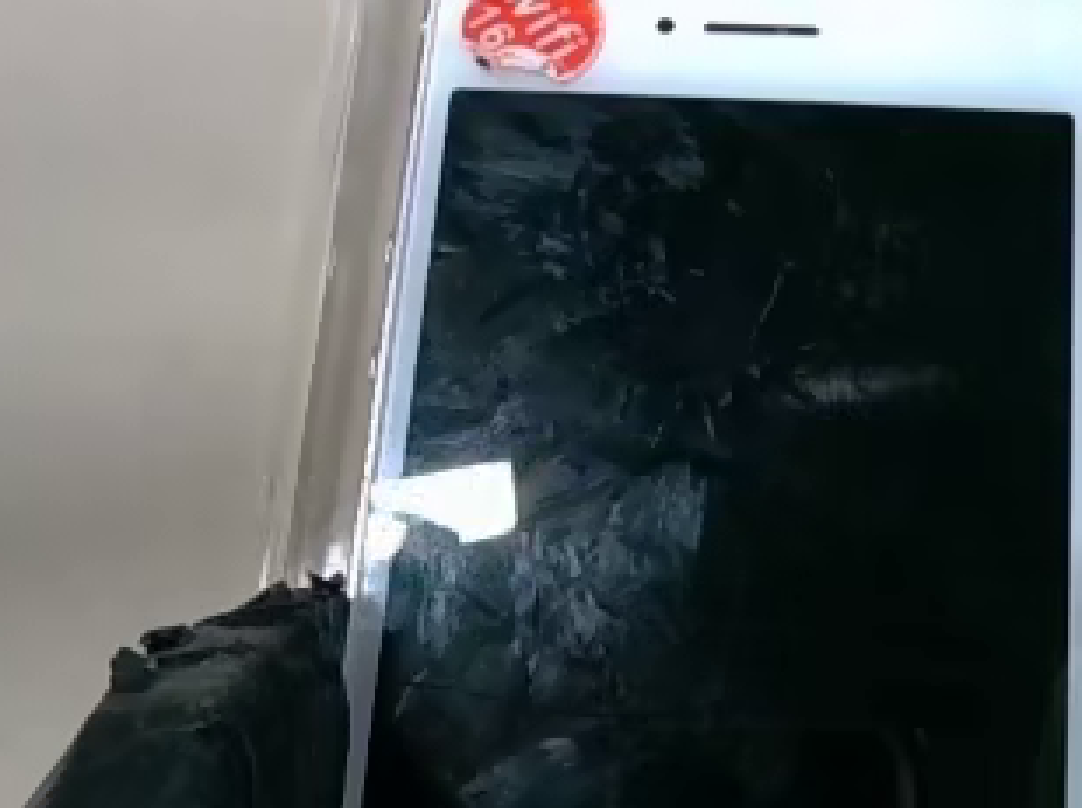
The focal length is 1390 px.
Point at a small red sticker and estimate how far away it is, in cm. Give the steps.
Pixel: (533, 22)
Endpoints: (471, 6), (604, 36)
Size in the image = sqrt((604 - 471)^2 + (36 - 6)^2) = 136 px
Actual size: about 1.1 cm
Distance from the camera = focal length * actual size / size in the image = 1390 * 1.1 / 136 = 11.2 cm
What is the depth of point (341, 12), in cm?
14.0
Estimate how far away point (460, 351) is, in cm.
10.5
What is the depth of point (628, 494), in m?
0.100
